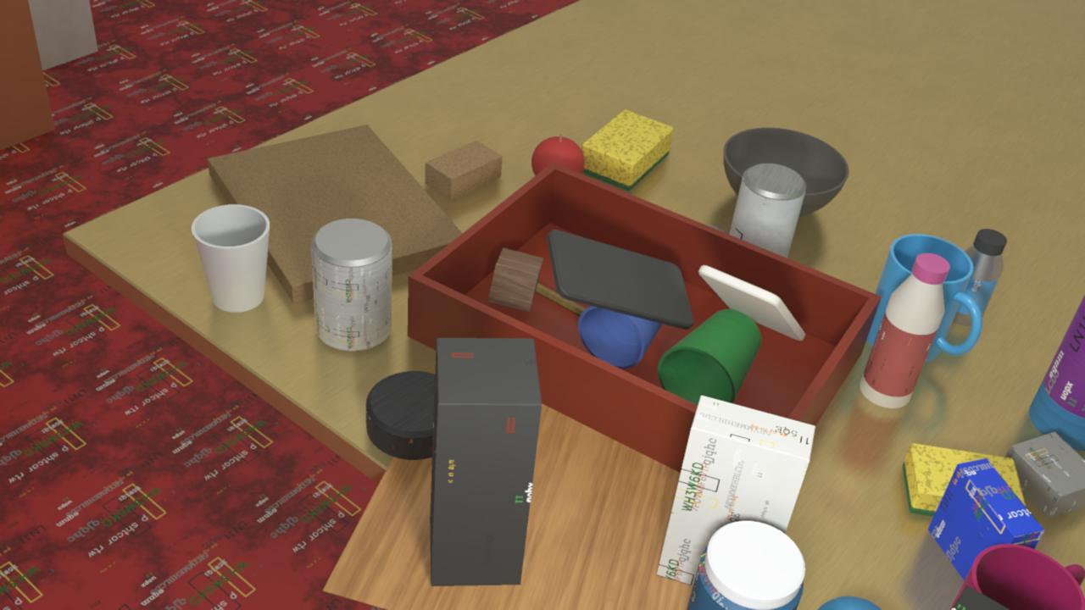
What's the distance from my viewpoint to the can seen at (352,284), in centimetres? 105.1
How far does the bowl seen at (792,154) lie from the point of view of this shot, in centimetres? 140.4
Depth comparison between the box seen at (732,479) and the cube seen at (515,280): which is farther? cube
Please report how much more distance separates the camera from the spot at pixel (363,165) than from the spot at pixel (451,321). [centimetres] 23.7
How much is the distance from the cube seen at (515,280) to the bowl seen at (792,154), in centimetres? 45.1
